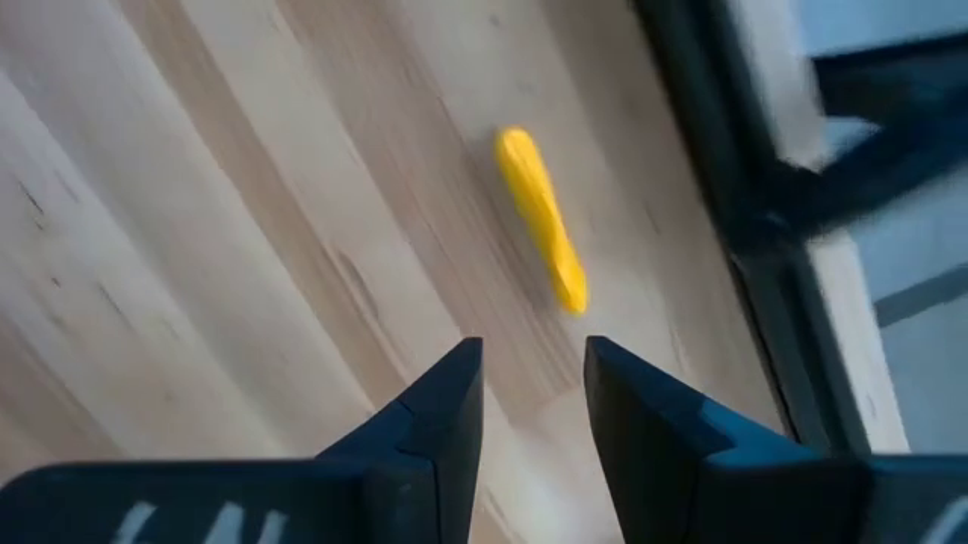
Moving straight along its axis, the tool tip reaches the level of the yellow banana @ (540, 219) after 6.7 cm.
